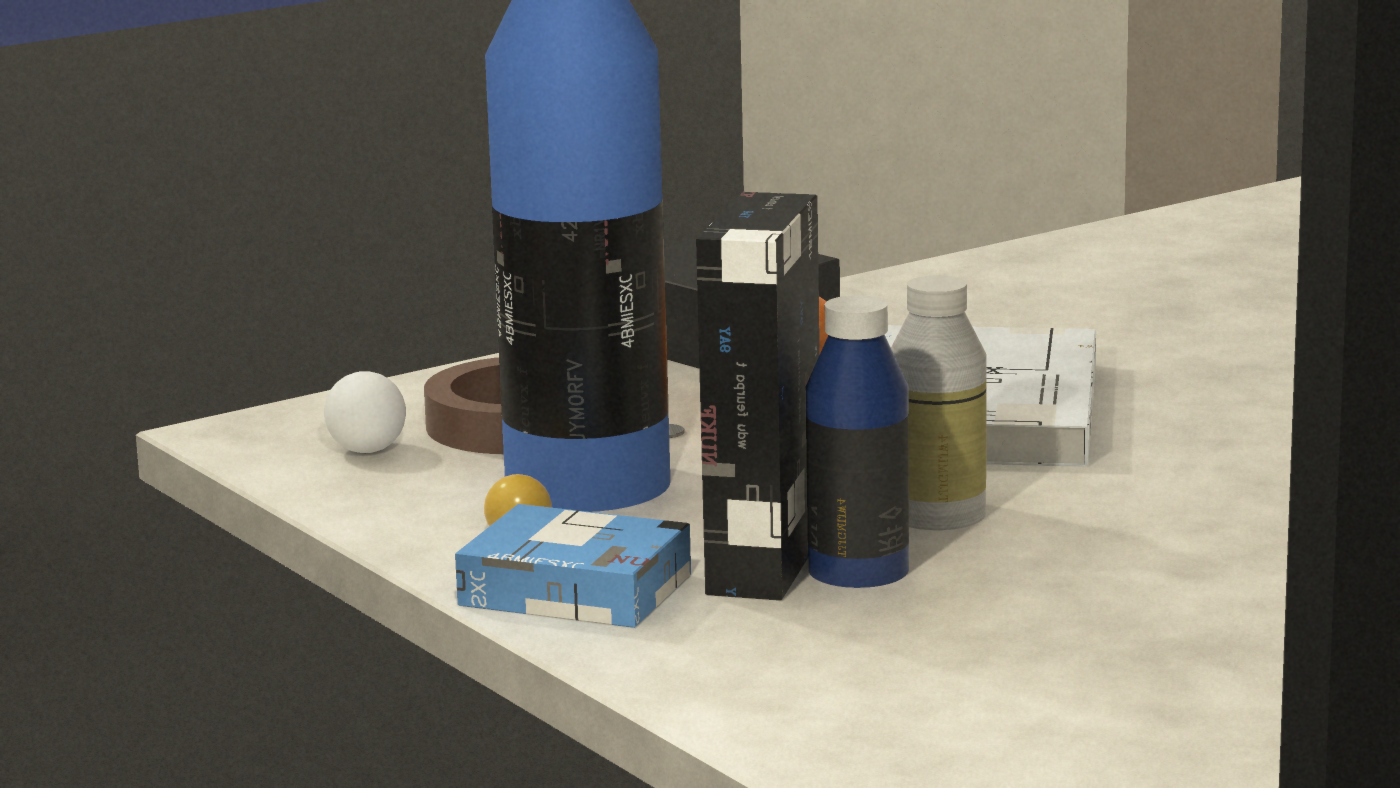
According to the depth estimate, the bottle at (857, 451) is 4.8 ft from the camera.
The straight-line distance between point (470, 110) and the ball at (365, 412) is 12.8 ft.
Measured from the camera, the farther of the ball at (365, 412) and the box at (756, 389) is the ball.
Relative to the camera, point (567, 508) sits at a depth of 5.2 ft.
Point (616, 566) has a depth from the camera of 4.7 ft.
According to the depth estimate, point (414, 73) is 19.2 ft from the camera.
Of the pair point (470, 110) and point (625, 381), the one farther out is point (470, 110).
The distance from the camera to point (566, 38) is 5.0 ft.
